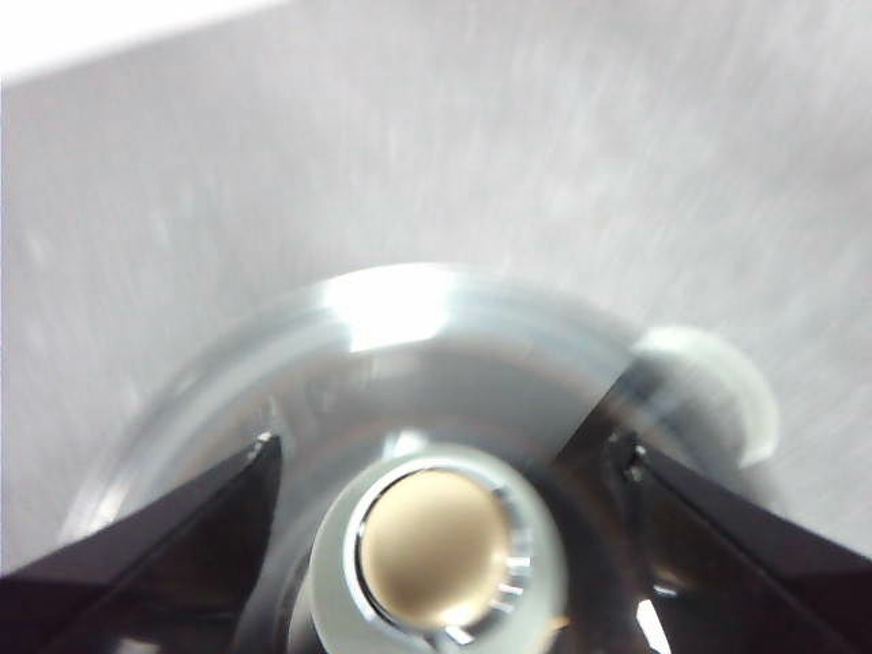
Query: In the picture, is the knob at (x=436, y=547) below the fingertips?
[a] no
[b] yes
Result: b
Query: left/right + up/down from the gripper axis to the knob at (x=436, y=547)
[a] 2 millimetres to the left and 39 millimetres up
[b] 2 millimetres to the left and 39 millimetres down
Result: b
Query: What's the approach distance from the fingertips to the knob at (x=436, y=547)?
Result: 17 millimetres.
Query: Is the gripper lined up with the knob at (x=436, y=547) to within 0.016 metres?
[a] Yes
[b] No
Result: b
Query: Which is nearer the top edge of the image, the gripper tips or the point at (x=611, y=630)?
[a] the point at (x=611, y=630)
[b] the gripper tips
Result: b
